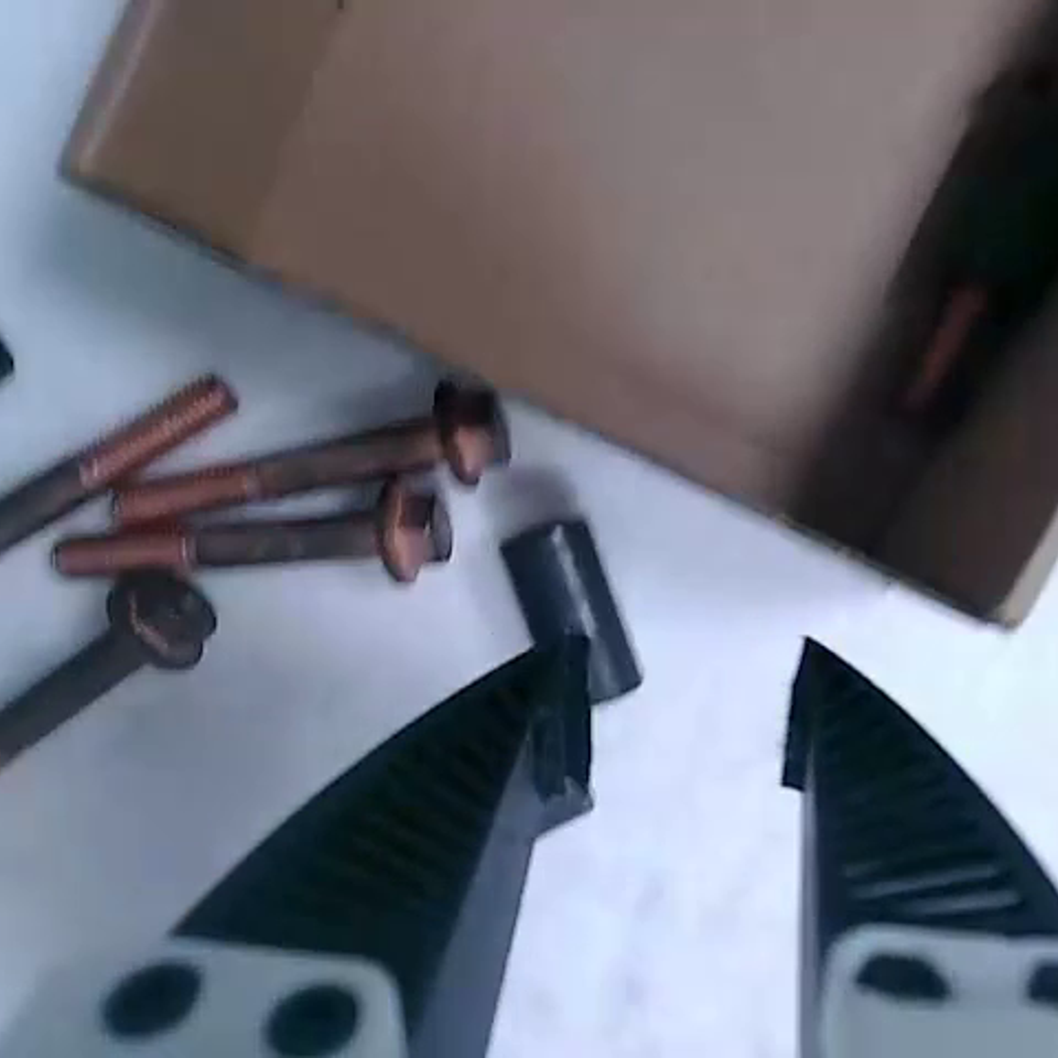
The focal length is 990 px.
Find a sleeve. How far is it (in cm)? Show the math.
Position in the image: (574, 602)
Edge pixels: (540, 525), (602, 702)
Span in pixels = sqrt((602 - 540)**2 + (702 - 525)**2) = 188 px
True span ~ 3.4 cm
Depth = focal length * true span / span in pixels = 990 * 3.4 / 188 = 17.9 cm
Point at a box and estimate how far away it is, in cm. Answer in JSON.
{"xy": [569, 243], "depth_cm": 18.9}
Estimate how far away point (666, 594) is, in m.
0.196
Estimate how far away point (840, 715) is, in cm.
11.9
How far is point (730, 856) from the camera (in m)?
0.199
